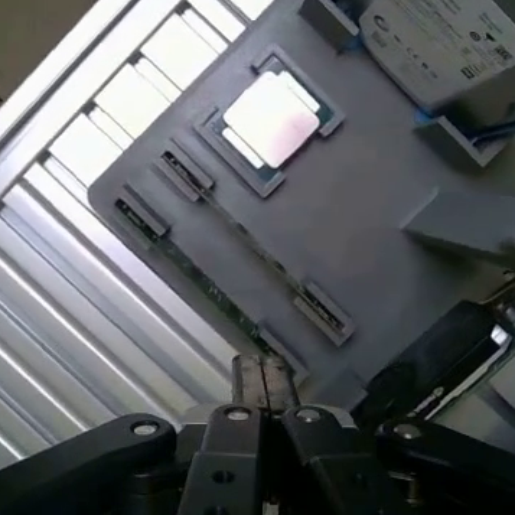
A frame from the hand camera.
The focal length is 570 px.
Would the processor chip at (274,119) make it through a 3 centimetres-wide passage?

Nope

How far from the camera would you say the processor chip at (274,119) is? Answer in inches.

12.2

